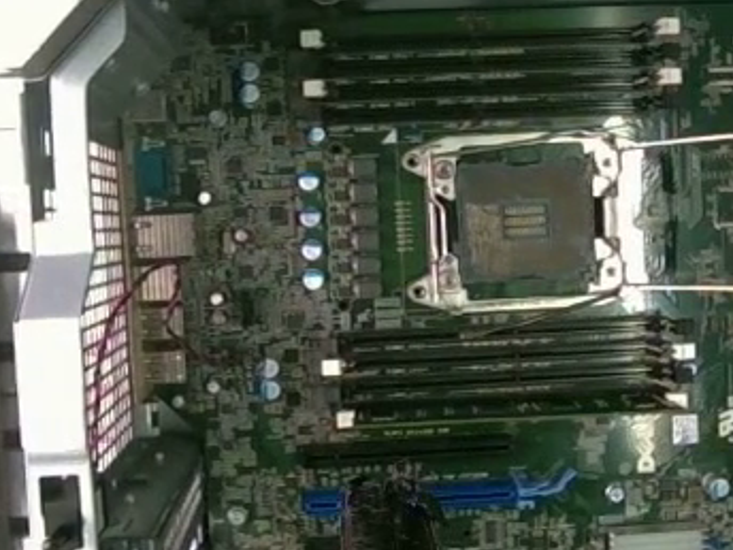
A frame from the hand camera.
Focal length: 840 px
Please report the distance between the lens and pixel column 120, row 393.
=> Around 30.6 centimetres
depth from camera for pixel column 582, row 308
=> Around 36.1 centimetres
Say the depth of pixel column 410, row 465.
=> Around 36.3 centimetres
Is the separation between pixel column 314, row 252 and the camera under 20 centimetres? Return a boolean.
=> False
